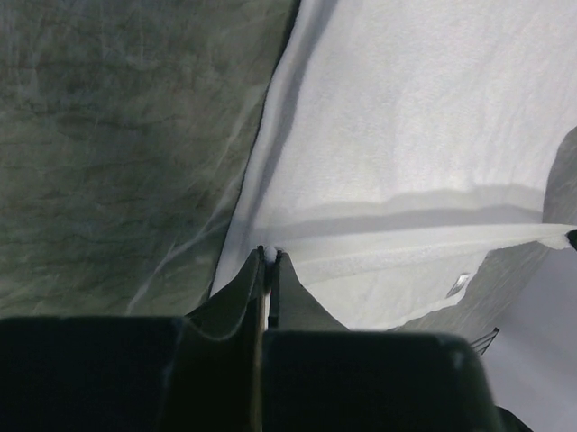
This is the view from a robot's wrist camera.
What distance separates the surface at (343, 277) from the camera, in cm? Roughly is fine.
24 centimetres
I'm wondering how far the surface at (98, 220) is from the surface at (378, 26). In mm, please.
135 millimetres
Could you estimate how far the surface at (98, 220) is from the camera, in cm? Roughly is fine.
12 centimetres
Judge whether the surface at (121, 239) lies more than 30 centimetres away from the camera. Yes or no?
No
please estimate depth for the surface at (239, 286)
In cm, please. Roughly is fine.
10 centimetres
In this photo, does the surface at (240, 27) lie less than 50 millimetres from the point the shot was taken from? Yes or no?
No
